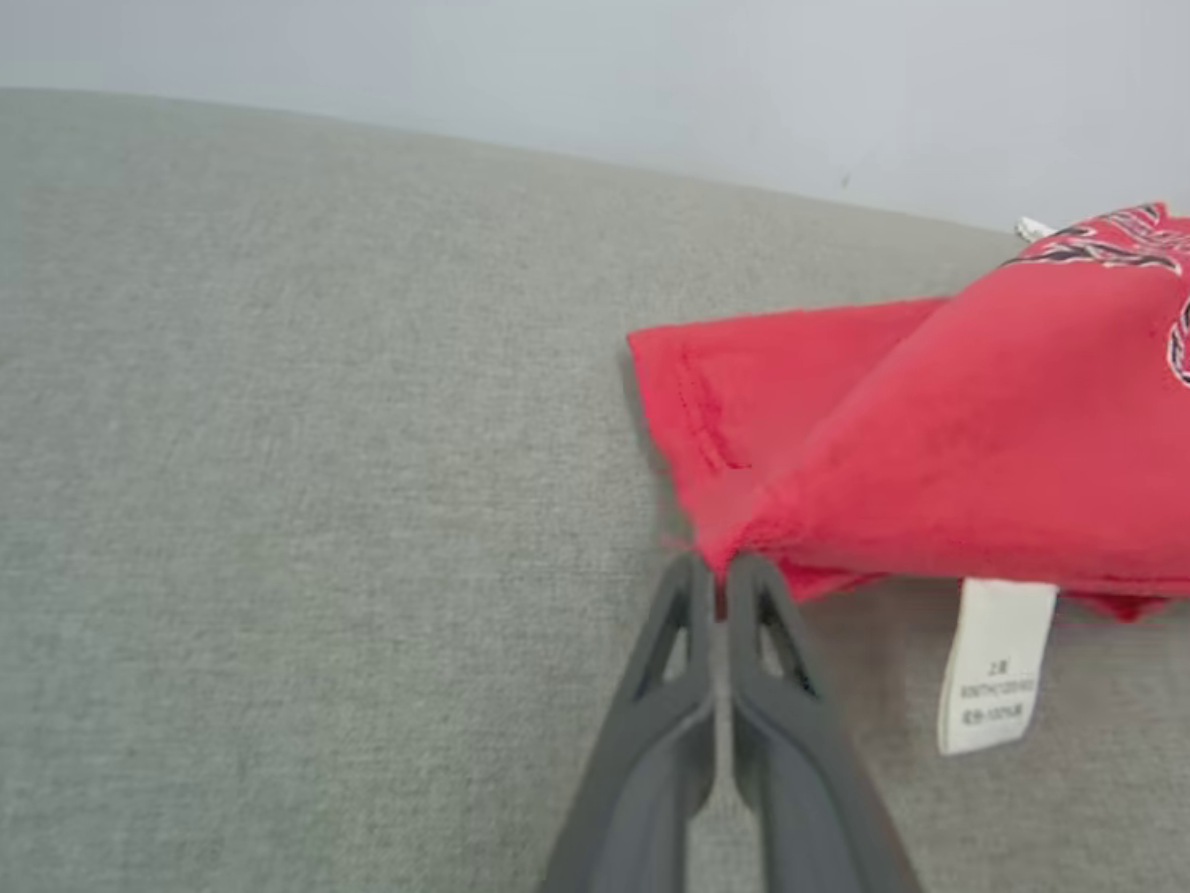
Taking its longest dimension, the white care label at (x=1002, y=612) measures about three centimetres.
